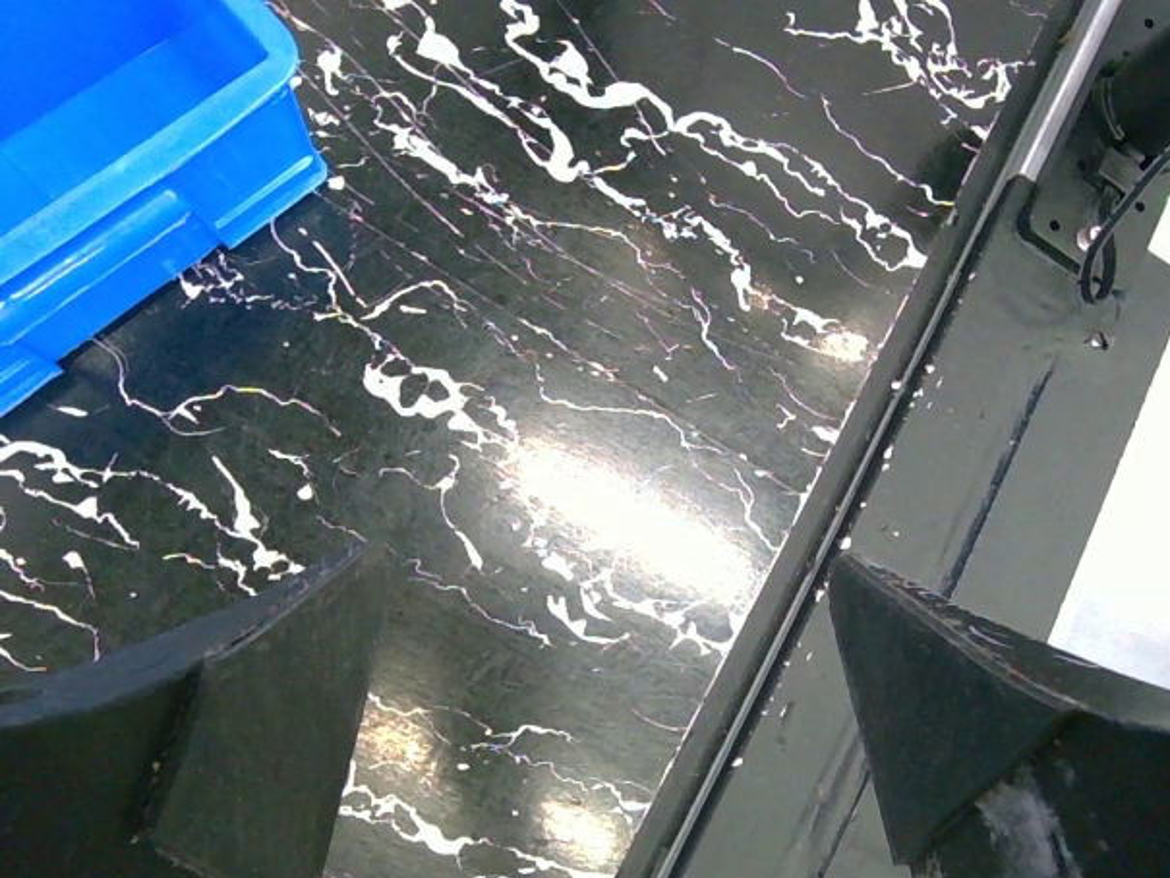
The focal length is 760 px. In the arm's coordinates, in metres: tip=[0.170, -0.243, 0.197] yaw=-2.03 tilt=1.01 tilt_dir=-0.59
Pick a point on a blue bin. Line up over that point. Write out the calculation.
Blue bin: at (157, 140)
Where the gripper would land: (529, 569)
Error right in the image ≈ -0.130 m
Error up in the image ≈ 0.133 m
Image right, in the arm's axes = (cos(yaw), sin(yaw)) = (cos(-2.03), sin(-2.03)) = (-0.443, -0.896)
Image up, in the arm's axes = (-sin(yaw), cos(yaw)) = (0.896, -0.443)
Move = error right * image right + error up * image up = -0.130 * (-0.443, -0.896) + 0.133 * (0.896, -0.443) = (0.177, 0.058) m
Target = tip + move = (0.170, -0.243) + (0.177, 0.058) = (0.347, -0.185) m
Length of the move = sqrt(0.177^2 + 0.058^2) = 0.186 m
Lined up before the move (within 0.02 m)? 0.186 >= 0.02, so no
